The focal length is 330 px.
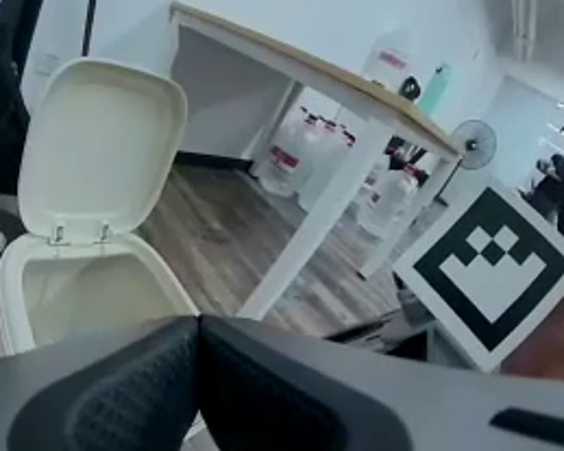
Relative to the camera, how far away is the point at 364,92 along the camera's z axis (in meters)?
0.719

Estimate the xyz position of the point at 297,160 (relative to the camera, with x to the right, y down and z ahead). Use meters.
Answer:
(0.104, -0.412, 2.117)

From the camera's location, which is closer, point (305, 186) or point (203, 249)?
point (203, 249)

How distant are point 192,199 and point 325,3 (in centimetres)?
142.0

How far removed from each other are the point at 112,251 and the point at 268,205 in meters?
1.570

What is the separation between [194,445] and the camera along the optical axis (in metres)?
0.745

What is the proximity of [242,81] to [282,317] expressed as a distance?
122.9cm

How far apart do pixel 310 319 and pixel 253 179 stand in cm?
111.2

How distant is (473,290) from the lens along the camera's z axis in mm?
155

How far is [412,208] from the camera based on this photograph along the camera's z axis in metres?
1.714

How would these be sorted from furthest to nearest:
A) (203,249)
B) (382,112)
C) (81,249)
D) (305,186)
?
(305,186)
(203,249)
(382,112)
(81,249)

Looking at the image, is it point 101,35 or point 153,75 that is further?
point 101,35

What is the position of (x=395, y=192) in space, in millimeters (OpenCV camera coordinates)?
(821, -219, 2435)

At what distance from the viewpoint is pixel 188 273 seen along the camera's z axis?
1140mm

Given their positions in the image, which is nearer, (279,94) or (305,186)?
(279,94)

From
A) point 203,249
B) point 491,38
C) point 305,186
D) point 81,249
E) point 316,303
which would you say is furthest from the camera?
point 491,38

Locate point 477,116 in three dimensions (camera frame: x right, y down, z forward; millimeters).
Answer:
(3800, -1893, 5938)

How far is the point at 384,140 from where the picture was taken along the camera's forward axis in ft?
2.499

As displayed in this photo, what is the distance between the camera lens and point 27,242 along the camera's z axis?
33.4 centimetres

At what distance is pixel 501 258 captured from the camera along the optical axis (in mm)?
154

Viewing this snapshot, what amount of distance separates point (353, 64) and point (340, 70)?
186.0 cm

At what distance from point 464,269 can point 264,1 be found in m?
1.731

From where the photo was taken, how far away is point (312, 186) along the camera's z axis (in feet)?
7.369
